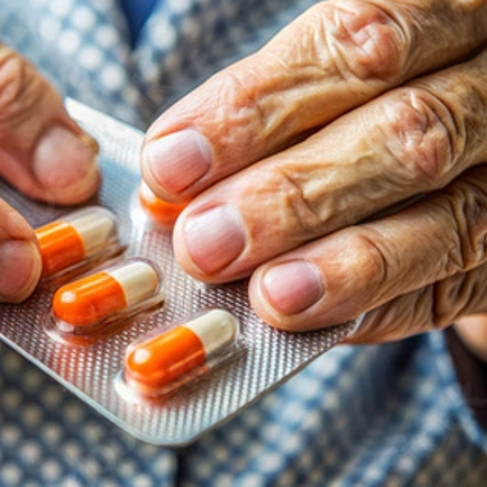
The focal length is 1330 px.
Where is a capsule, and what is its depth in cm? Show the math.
Location: (180, 352)
Endpoints: (128, 381), (236, 320)
Apparent size = √((236 − 128)² + (381 − 320)²) = 124 px
Actual size ≈ 2.0 cm
Distance from the camera = focal length × actual size / apparent size = 1330 × 2.0 / 124 = 21.5 cm
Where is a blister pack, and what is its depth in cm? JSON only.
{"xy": [139, 311], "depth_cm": 22.9}
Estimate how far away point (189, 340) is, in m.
0.216
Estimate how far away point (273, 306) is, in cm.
21.8
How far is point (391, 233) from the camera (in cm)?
22.4
